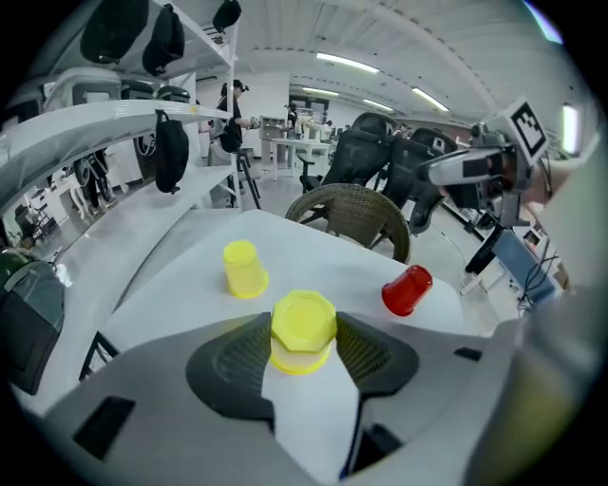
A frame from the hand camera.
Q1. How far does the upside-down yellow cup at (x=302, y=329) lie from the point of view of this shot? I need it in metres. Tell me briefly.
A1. Maybe 0.098m.

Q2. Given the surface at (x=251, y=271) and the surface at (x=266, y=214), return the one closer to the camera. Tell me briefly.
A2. Should be the surface at (x=251, y=271).

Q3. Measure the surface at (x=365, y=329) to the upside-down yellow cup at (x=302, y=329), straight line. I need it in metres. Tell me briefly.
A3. ~0.046m

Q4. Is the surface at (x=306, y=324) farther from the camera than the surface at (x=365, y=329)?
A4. Yes

